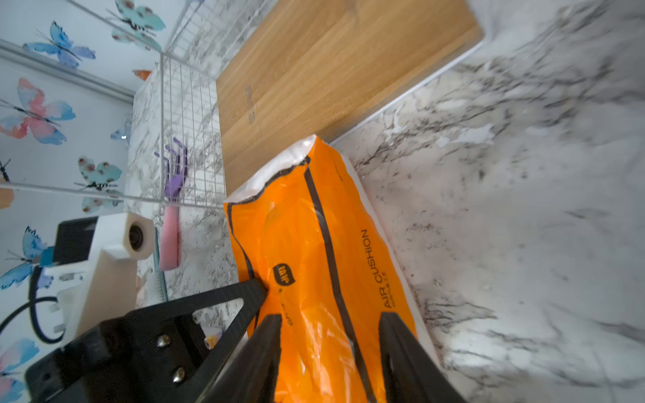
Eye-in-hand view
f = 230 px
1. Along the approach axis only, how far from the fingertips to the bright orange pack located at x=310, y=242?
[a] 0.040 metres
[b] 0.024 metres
[a] 0.040 metres
